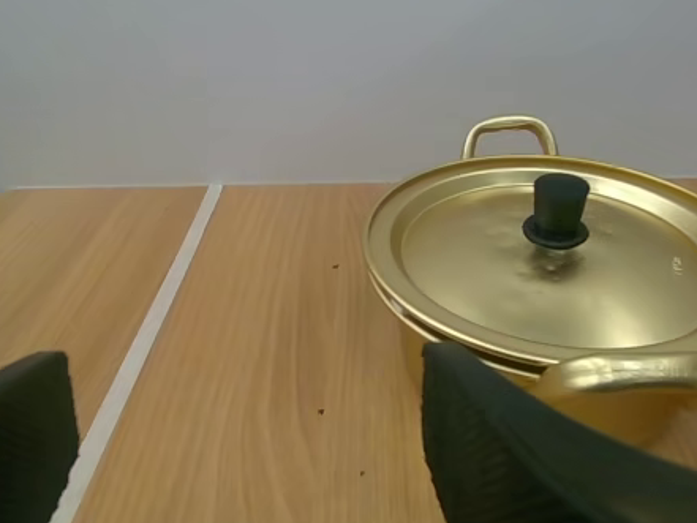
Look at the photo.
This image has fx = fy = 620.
Question: How much greater is the camera distance to the spot at pixel 634,11 than to the spot at pixel 471,327? (Unit: cm)
Answer: By about 17.3 cm.

Question: What distance separates the spot at pixel 324,79 from the camera? (Unit: cm)
Answer: It's 44.9 cm away.

Question: How much distance separates the camera from the pot @ 577,278? (Unit: cm)
Answer: Looks like 25.5 cm.

Question: the depth at the spot at pixel 196,253? (Unit: cm)
Answer: It's 42.3 cm away.

Question: Distance, the pot @ 577,278 to the spot at pixel 150,3? (Unit: cm)
Answer: roughly 34.6 cm

Question: Which of the spot at pixel 419,315 and the spot at pixel 342,62 is the camera farther from?
Answer: The spot at pixel 342,62 is further.

